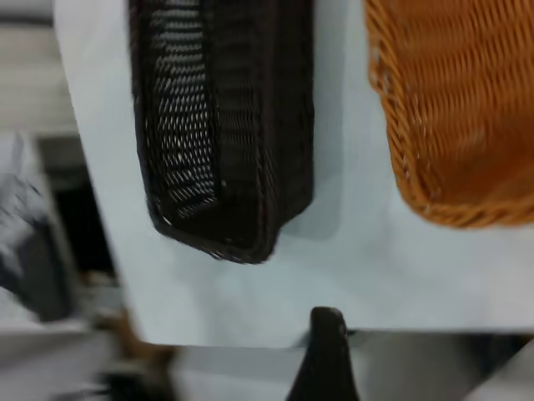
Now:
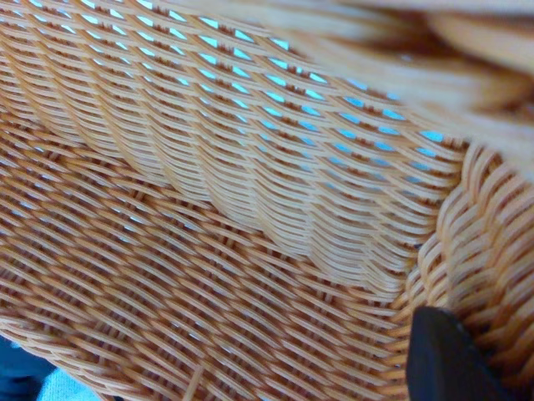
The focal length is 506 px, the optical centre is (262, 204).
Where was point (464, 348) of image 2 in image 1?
on the gripper
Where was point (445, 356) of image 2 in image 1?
on the gripper
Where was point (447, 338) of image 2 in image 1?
on the gripper
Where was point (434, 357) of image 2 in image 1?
on the gripper
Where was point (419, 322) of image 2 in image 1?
on the gripper
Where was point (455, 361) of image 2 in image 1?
on the gripper
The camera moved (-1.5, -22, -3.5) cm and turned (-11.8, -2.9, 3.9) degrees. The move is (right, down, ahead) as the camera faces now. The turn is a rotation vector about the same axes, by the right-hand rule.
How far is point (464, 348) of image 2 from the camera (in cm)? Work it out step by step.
Same point in image 1: it moves with the camera, so can't triangulate
Depth ~ 10.2 cm
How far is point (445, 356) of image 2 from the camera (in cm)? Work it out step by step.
Same point in image 1: it moves with the camera, so can't triangulate
Depth ~ 9.9 cm
